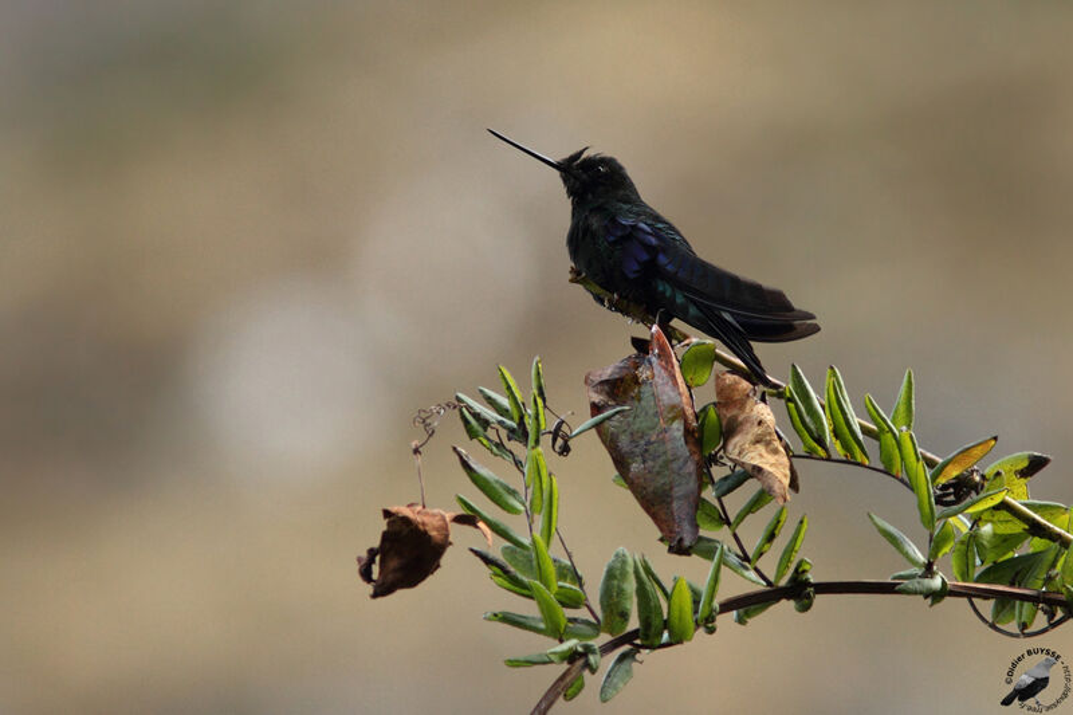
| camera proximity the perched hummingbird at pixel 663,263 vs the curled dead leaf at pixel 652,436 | curled dead leaf |
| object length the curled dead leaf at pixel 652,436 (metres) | 0.065 |
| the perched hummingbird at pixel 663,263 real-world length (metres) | 0.163 |
